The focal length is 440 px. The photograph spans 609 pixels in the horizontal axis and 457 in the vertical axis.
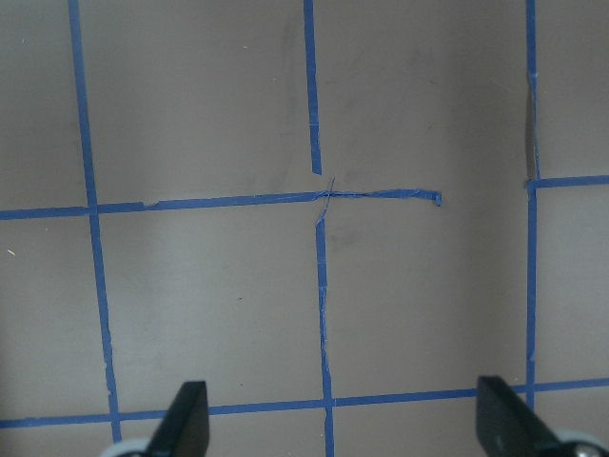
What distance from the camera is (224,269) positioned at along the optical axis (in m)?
0.49

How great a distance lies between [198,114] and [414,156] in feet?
0.78

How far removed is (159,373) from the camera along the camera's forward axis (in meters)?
0.50

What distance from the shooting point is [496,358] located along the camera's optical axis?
20.19 inches

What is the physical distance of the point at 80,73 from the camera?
463 millimetres

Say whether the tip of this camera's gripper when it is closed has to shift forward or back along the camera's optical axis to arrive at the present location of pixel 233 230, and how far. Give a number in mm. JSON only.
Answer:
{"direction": "forward", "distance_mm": 326}

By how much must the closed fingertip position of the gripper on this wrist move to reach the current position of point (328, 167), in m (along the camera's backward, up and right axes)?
(-0.321, 0.126, 0.013)

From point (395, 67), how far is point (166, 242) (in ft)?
1.02

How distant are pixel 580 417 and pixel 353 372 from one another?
0.28 metres

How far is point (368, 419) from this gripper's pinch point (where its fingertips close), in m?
0.40

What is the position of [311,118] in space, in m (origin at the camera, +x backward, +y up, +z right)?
(-0.475, 0.120, 0.006)

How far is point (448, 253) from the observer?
0.50 m

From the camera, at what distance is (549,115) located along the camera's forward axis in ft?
1.58

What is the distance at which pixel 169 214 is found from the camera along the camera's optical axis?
0.48 m

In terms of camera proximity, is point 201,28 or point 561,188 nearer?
point 201,28

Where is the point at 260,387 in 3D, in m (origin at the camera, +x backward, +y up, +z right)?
(-0.508, -0.181, -0.052)

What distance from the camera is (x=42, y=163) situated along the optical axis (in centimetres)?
47.2

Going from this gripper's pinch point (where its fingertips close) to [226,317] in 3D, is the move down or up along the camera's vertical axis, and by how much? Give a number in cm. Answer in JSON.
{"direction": "down", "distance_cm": 4.1}

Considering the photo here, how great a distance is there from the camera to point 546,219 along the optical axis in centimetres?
49.5

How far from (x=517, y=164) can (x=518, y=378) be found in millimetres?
249

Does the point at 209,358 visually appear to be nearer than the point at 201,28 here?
No

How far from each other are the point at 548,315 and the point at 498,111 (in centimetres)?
24.0

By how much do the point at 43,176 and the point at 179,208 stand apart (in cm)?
14.9

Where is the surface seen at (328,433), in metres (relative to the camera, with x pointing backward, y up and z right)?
(-0.518, -0.239, 0.027)
